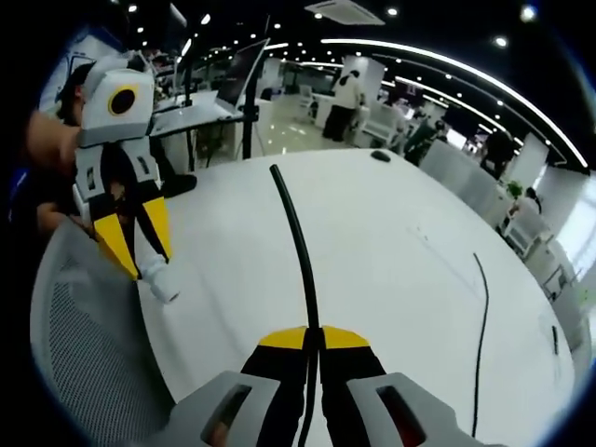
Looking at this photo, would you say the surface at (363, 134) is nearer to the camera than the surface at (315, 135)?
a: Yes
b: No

a

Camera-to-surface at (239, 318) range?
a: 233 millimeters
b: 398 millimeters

a

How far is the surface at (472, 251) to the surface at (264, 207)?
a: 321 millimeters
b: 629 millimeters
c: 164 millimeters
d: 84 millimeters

b

